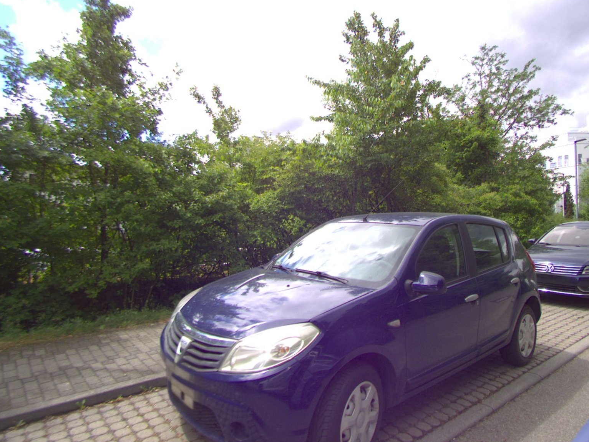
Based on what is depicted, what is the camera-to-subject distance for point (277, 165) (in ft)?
27.0

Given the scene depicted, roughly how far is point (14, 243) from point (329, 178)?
21.2 ft

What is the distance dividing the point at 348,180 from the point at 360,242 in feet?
18.7

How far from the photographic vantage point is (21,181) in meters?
6.95

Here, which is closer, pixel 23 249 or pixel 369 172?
pixel 23 249

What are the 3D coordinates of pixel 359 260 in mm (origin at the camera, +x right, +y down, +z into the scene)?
(726, 421, 4234)

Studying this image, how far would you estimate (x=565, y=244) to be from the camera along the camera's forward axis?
282 inches

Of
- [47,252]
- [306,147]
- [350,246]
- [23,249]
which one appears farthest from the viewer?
[306,147]

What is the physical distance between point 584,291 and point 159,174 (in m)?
8.27

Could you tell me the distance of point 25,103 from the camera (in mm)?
6045

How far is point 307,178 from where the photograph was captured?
9070mm

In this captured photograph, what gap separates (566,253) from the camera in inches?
255

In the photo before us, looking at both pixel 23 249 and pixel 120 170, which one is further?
pixel 120 170

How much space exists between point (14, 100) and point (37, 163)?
96 centimetres

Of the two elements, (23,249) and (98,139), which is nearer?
(23,249)

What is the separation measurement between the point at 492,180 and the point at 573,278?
411 inches

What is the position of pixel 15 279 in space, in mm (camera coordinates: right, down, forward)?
(-5292, 1071, 7415)

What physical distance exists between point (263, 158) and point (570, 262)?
664 centimetres

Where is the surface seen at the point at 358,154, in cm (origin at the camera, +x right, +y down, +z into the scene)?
(141, -140, 828)

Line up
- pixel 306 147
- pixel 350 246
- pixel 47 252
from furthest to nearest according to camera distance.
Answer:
pixel 306 147
pixel 47 252
pixel 350 246

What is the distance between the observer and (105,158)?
581 cm

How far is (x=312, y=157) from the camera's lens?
10031mm

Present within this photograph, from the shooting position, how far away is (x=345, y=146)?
8.73 meters
